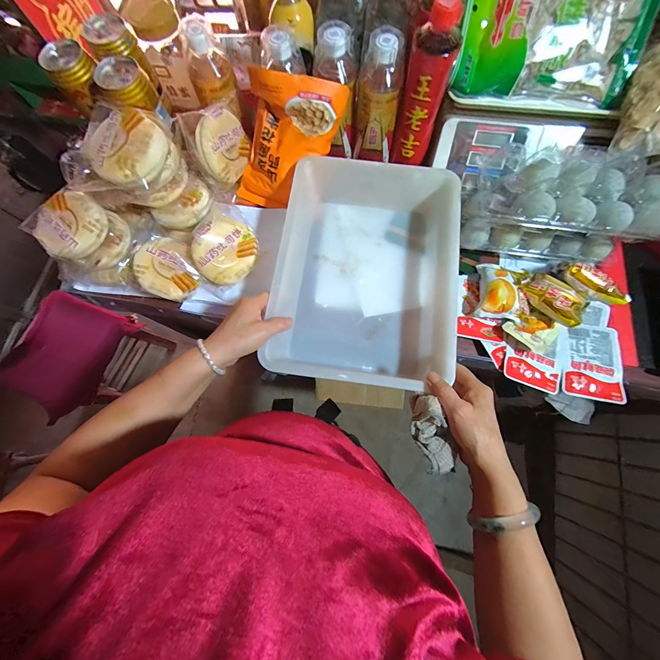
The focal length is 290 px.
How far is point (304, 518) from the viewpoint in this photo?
0.192 metres

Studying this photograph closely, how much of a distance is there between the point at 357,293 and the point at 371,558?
13.64 inches

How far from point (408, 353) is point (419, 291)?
103 mm

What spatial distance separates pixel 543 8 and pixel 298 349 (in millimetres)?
573

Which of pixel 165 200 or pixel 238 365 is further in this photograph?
pixel 238 365

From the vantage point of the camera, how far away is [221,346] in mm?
337

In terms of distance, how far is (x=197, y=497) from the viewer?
7.37 inches

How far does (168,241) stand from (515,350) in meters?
0.558

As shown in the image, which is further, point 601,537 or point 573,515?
point 573,515

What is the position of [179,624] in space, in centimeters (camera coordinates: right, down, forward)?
(-7.0, 13.7, 13.5)

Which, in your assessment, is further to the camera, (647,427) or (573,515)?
(573,515)

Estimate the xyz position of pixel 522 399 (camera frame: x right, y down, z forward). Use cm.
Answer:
(67.2, 24.4, 101.4)

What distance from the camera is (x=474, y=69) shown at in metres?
0.431

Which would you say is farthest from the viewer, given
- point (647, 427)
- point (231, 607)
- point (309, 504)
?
point (647, 427)

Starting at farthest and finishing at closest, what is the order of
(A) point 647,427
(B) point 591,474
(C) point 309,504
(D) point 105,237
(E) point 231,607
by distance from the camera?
(B) point 591,474 > (A) point 647,427 > (D) point 105,237 > (C) point 309,504 > (E) point 231,607

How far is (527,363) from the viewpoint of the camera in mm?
424

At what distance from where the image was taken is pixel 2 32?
1113 mm

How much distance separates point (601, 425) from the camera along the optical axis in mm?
864

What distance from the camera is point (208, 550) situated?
164 millimetres

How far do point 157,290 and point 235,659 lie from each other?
438mm

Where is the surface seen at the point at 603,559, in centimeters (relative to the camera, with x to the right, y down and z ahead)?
(73.9, 62.2, 78.5)

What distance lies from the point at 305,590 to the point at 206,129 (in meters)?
0.525

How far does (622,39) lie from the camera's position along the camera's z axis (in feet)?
1.336
